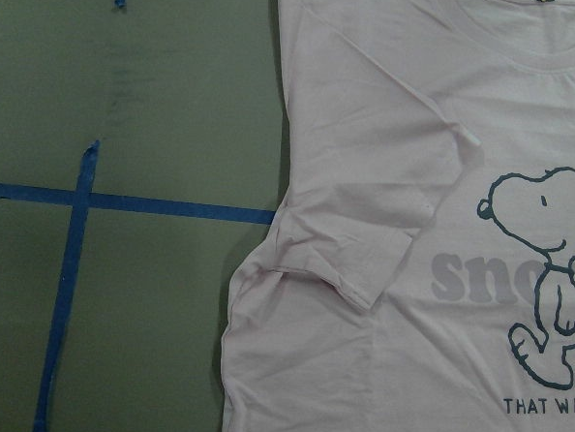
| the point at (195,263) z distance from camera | 0.30 meters. |
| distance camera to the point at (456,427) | 0.31 meters. |
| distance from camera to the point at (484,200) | 0.35 meters. |
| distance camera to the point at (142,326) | 0.29 meters. |
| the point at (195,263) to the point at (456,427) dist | 0.21 meters. |
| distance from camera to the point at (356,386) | 0.30 meters. |
